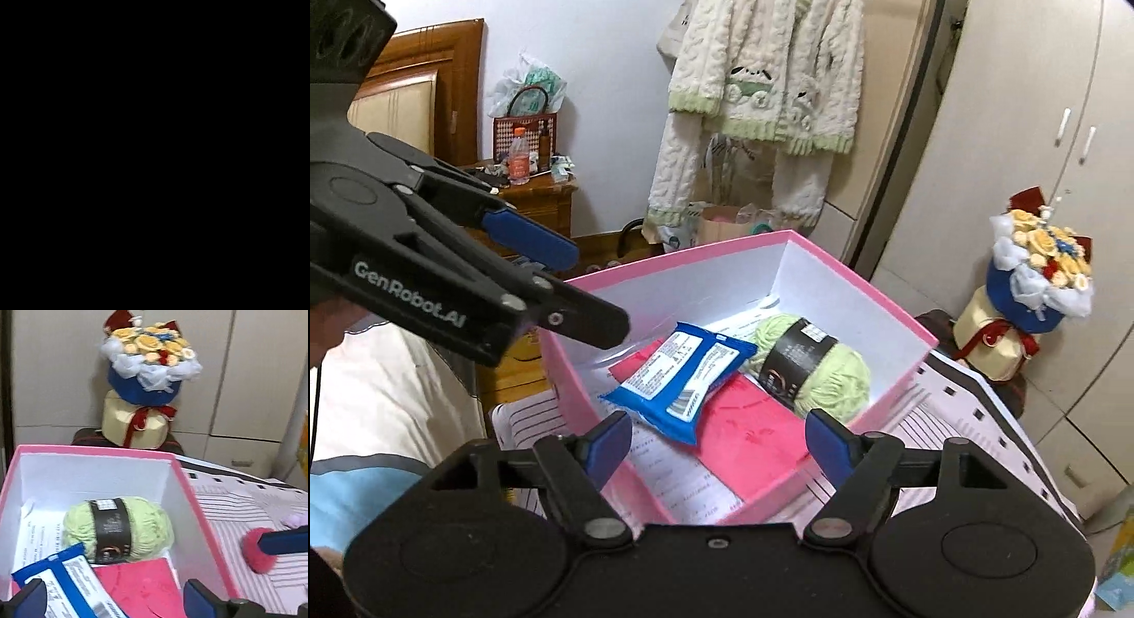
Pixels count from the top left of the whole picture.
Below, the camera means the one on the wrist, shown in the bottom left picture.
### How long would the pale green yarn skein at (143, 527) be if I held it up to a ruler? I need it in centimeters.
13.0 centimeters

### Before the grasp: does the pale green yarn skein at (143, 527) fit within a 4 centimeters grip aperture? (Y/N)
N

### How much is the distance from the striped bed cover at (261, 505) to the red paper at (143, 598)? I need it in centimeters.
33.6 centimeters

